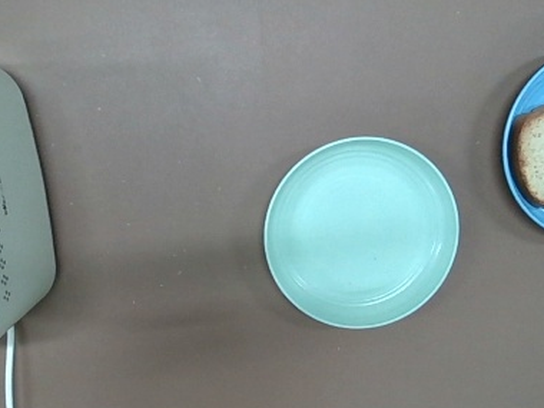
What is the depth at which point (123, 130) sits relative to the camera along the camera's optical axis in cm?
56.1

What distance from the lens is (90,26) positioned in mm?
545

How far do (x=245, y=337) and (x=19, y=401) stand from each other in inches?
10.36

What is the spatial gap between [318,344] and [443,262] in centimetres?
15.8

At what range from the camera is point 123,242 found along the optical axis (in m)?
0.576

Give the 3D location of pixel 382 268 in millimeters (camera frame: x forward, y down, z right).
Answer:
(599, 69, 117)

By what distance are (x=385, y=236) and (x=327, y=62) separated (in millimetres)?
190

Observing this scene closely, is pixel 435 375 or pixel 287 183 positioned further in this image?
pixel 435 375

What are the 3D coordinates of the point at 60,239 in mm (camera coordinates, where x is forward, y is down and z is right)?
(569, 38, -223)

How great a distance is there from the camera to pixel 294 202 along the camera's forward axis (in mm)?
579

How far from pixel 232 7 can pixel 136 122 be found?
149mm

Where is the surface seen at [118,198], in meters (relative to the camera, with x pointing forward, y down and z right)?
(0.569, -0.006, -0.161)

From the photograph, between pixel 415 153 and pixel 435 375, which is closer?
pixel 415 153

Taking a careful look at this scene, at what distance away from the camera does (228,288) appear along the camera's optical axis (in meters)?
0.592

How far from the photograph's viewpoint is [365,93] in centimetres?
57.9

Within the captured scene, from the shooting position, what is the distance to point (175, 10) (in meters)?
0.550

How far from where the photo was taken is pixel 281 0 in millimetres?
559

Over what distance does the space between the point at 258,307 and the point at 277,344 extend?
0.156 ft

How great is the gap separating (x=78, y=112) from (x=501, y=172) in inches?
17.53

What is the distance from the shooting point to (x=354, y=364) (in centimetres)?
61.7
